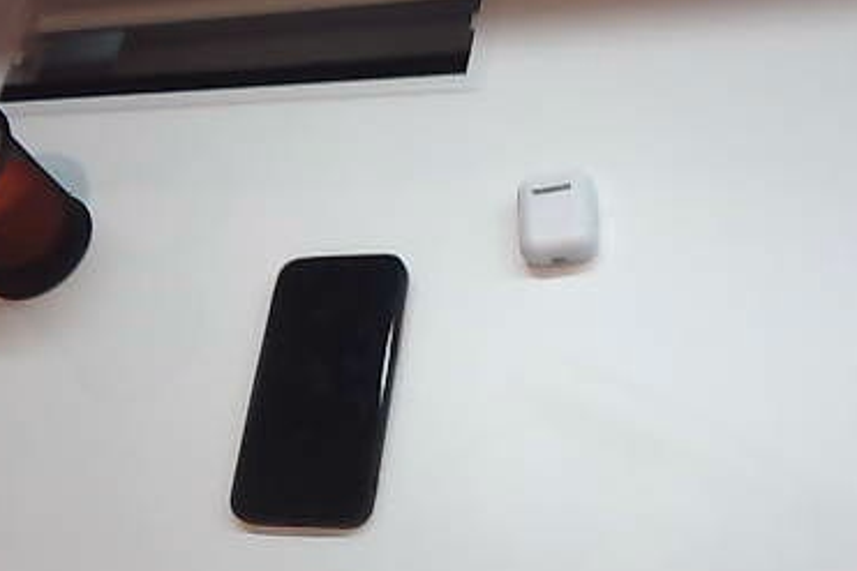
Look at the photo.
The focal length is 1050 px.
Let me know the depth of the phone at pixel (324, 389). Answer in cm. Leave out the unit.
58.1
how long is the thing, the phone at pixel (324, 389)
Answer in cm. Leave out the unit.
16.4
